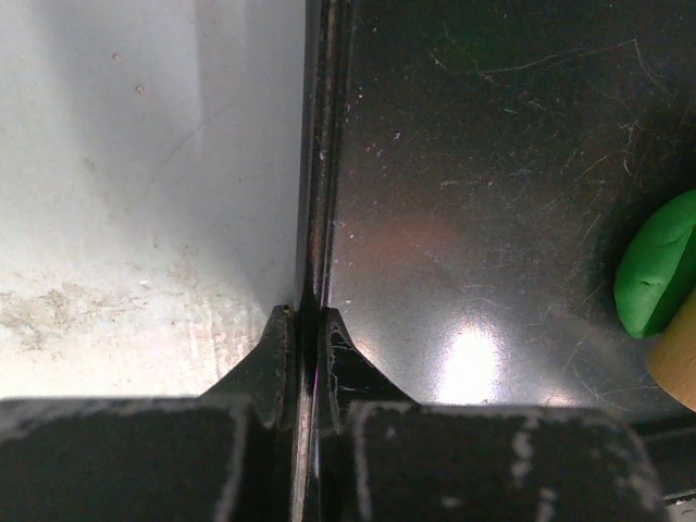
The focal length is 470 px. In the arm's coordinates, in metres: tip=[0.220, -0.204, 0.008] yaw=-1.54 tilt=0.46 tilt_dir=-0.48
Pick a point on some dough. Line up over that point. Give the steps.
Dough: pixel (671, 257)
Where the gripper would land: (304, 309)
Error right in the picture ≈ 0.129 m
Error up in the picture ≈ 0.010 m
Picture right, in the arm's axes = (cos(yaw), sin(yaw)) = (cos(-1.54), sin(-1.54)) = (0.031, -1.000)
Picture up, in the arm's axes = (-sin(yaw), cos(yaw)) = (1.000, 0.031)
Move = error right × picture right + error up × picture up = 0.129 × (0.031, -1.000) + 0.010 × (1.000, 0.031) = (0.014, -0.129) m
Goal = tip + move = (0.220, -0.204) + (0.014, -0.129) = (0.234, -0.333) m
Distance to move = √(0.014² + (-0.129)²) = 0.130 m
Lined up before the move (within 0.02 m)? 0.130 ≥ 0.02, so no
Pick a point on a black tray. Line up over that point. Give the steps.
Black tray: pixel (504, 131)
Where the gripper would land: (304, 309)
Error right in the picture ≈ 0.063 m
Error up in the picture ≈ 0.054 m
Picture right, in the arm's axes = (cos(yaw), sin(yaw)) = (cos(-1.54), sin(-1.54)) = (0.031, -1.000)
Picture up, in the arm's axes = (-sin(yaw), cos(yaw)) = (1.000, 0.031)
Move = error right × picture right + error up × picture up = 0.063 × (0.031, -1.000) + 0.054 × (1.000, 0.031) = (0.056, -0.061) m
Goal = tip + move = (0.220, -0.204) + (0.056, -0.061) = (0.276, -0.265) m
Distance to move = √(0.056² + (-0.061)²) = 0.083 m
Lined up before the move (within 0.02 m)? 0.083 ≥ 0.02, so no
